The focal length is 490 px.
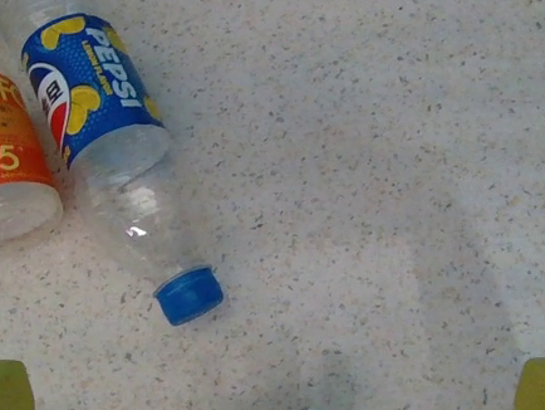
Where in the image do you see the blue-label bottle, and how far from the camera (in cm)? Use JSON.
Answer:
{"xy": [93, 84], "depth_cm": 24.8}

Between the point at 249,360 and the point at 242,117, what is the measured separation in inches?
5.73

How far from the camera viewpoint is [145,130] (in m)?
0.248

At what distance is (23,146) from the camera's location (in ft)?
0.835

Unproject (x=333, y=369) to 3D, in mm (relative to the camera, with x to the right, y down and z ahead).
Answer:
(33, 88, 265)

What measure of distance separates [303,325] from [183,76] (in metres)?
0.174

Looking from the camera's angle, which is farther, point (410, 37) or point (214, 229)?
point (410, 37)

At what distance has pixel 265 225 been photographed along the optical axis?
0.947 ft

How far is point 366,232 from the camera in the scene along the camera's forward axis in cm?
28.7

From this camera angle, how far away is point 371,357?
0.875 ft

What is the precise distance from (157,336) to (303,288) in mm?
85

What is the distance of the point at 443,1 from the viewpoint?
336 mm

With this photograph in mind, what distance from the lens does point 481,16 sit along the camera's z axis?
332 mm

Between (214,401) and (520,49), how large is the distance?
29.1cm

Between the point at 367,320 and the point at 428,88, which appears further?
the point at 428,88

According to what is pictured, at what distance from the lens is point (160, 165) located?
0.241 m

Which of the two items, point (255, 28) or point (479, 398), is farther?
point (255, 28)

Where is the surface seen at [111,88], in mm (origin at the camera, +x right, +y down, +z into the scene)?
(-83, -60, 250)
